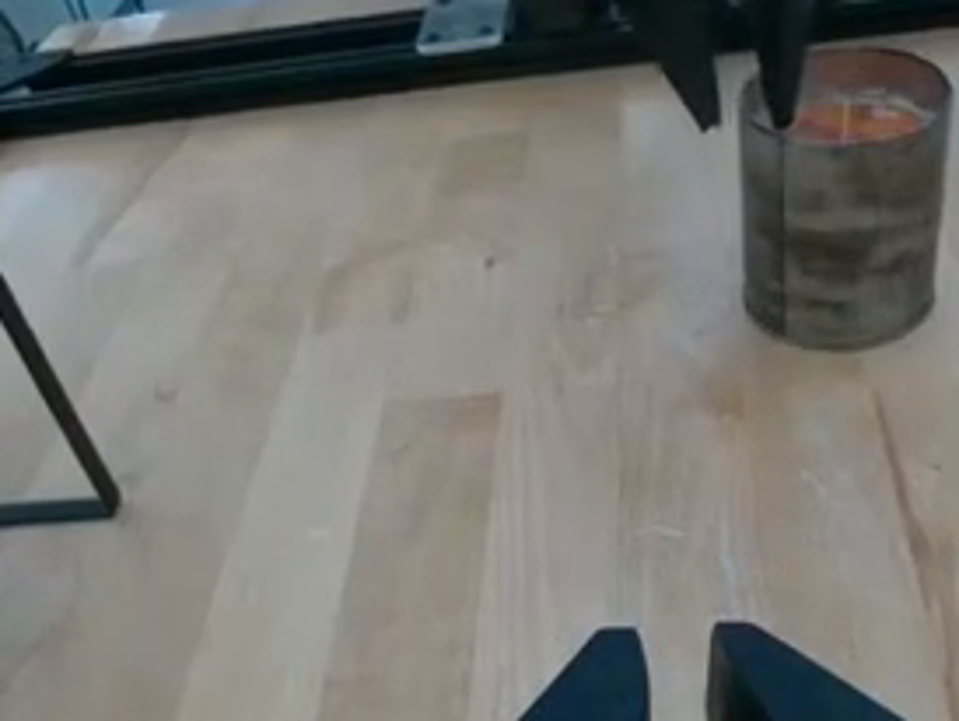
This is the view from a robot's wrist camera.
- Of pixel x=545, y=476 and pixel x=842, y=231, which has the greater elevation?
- Of pixel x=545, y=476 and pixel x=842, y=231, pixel x=842, y=231 is higher.
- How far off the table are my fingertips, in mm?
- The tool tip's height over the table is 190 millimeters.
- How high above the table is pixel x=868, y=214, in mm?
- Measured up from the table, pixel x=868, y=214 is at 59 millimeters.
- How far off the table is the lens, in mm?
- The camera is 280 millimeters above the table.
